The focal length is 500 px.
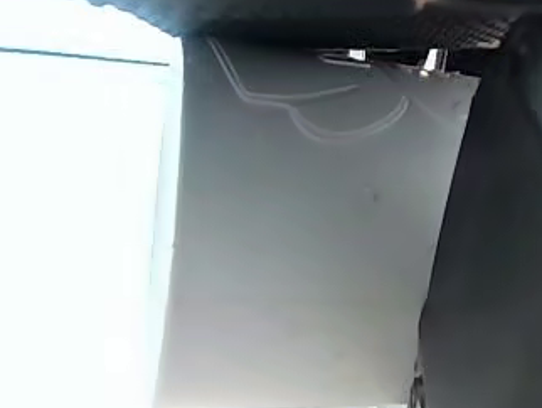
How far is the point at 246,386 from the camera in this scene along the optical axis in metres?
0.081

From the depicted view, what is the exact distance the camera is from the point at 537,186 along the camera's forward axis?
4.7 cm

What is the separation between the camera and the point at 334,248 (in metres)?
0.073

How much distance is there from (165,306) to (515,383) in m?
0.049

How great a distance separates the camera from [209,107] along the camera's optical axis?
2.93 inches

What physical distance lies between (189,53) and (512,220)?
0.053 meters

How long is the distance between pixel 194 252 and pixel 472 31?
5.0 centimetres

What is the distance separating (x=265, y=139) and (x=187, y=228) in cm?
1.7

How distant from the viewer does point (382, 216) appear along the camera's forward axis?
7.4 cm

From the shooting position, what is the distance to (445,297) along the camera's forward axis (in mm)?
64

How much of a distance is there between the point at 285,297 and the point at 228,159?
2.2cm

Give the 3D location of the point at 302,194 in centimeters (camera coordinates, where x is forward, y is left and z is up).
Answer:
(7.3, -0.5, 0.1)

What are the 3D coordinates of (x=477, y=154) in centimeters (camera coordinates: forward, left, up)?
(5.5, -2.4, 0.6)

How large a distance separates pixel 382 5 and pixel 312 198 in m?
0.028

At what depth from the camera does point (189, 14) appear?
0.069m

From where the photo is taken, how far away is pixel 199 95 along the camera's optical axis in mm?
75

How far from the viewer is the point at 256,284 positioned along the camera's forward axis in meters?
0.074

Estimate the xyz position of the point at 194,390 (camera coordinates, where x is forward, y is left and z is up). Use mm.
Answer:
(81, 11, -29)
